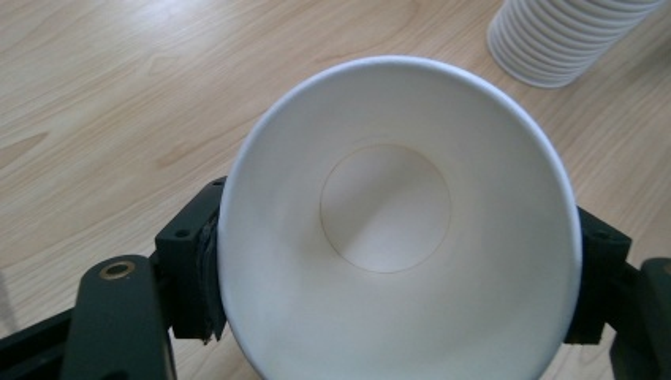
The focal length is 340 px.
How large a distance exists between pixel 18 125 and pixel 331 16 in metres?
0.198

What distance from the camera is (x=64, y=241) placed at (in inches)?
6.56

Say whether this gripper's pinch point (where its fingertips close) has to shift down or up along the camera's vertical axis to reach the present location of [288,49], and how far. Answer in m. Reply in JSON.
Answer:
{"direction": "up", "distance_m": 0.100}

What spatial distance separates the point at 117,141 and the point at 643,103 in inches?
13.63

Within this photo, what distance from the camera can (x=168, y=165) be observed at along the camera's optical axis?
0.613 ft

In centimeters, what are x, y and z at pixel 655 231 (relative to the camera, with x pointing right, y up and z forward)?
(19.4, -2.5, 20.6)

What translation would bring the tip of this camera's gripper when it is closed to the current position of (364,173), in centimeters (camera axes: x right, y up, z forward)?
(0.0, 1.3, 0.5)

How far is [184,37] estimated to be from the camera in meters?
0.220

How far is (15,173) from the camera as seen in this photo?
176 mm

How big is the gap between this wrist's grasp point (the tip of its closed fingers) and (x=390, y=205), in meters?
0.012

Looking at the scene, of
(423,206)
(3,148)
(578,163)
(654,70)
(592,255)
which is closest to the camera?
(592,255)

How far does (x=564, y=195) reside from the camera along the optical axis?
0.069 metres

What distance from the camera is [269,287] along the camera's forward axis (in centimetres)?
8.7

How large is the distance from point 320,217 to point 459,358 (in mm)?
64

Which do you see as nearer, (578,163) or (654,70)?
(578,163)

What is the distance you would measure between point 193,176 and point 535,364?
0.171 meters

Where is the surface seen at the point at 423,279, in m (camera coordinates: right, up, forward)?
(0.028, -0.028, 0.109)

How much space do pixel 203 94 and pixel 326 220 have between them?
0.130 metres

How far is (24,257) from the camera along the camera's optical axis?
16.2 cm

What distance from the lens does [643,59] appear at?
0.260 m

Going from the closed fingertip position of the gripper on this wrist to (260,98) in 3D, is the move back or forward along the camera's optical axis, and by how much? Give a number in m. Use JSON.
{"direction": "forward", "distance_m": 0.095}

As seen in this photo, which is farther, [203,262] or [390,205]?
[390,205]

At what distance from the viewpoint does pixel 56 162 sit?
0.593 feet

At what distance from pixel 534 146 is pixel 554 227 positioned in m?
0.018

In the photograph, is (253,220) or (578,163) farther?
(578,163)

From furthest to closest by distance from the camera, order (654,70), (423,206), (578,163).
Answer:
1. (654,70)
2. (578,163)
3. (423,206)

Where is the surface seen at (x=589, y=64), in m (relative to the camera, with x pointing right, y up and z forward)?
(0.168, 0.083, 0.225)
